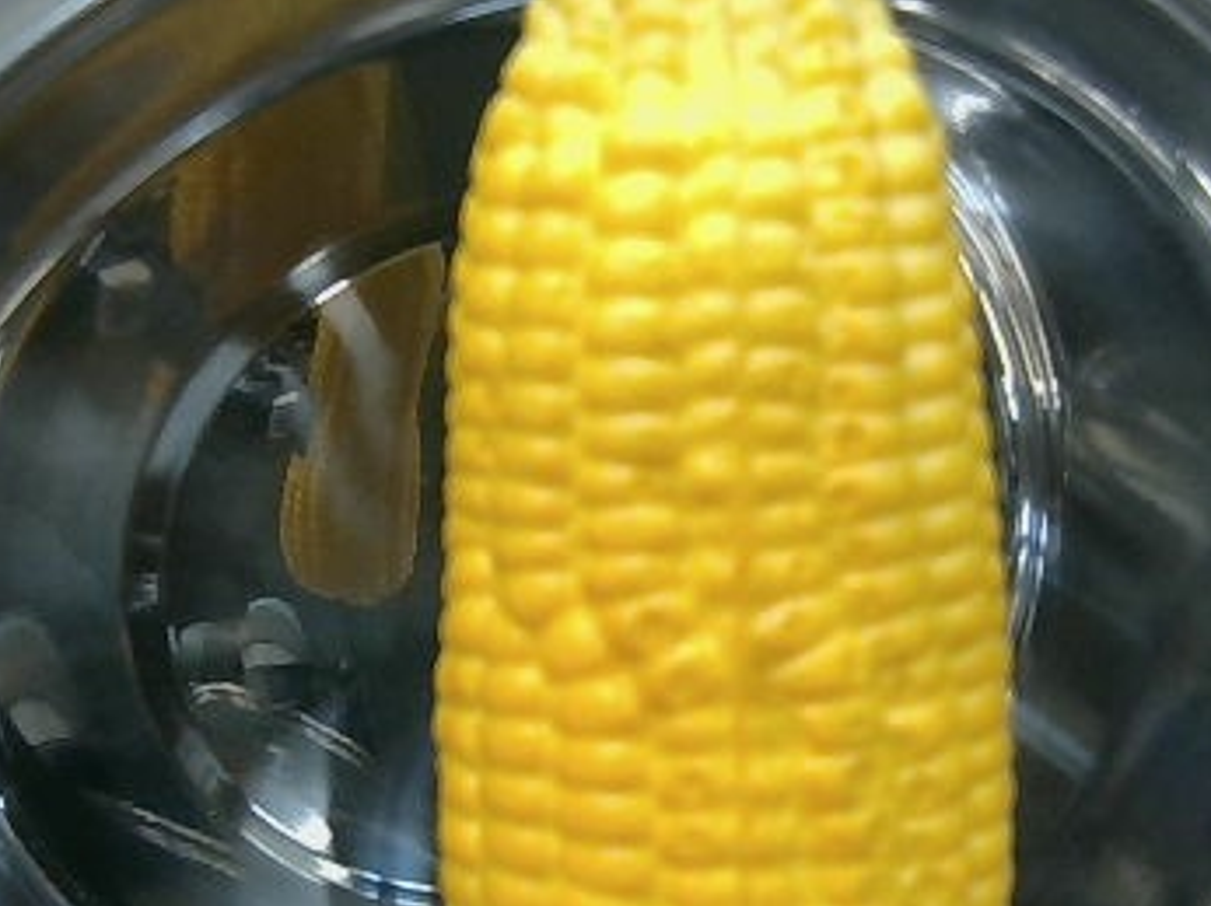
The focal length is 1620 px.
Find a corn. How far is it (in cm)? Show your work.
Location: (726, 669)
Edge pixels: (446, 528), (999, 528)
Size in the image = 999 - 446 = 553 px
Real size ≈ 4.3 cm
Distance = focal length × real size / size in the image = 1620 × 4.3 / 553 = 12.6 cm
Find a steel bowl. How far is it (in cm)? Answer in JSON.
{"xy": [117, 792], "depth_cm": 27.6}
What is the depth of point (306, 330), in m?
0.260
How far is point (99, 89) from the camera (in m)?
0.163
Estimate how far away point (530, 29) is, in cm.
12.7
